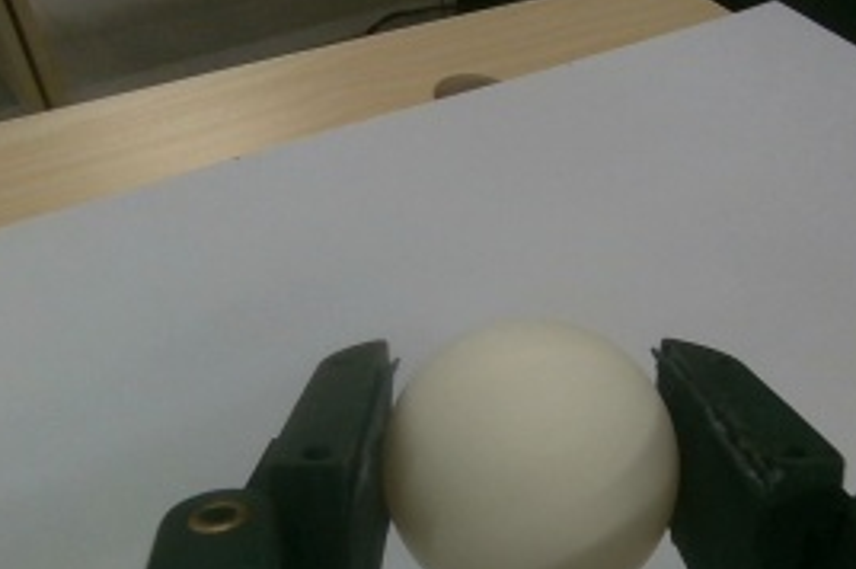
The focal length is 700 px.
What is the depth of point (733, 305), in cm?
28.7
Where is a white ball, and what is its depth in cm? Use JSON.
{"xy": [528, 474], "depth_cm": 7.8}
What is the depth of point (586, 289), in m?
0.282
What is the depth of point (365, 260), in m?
0.276
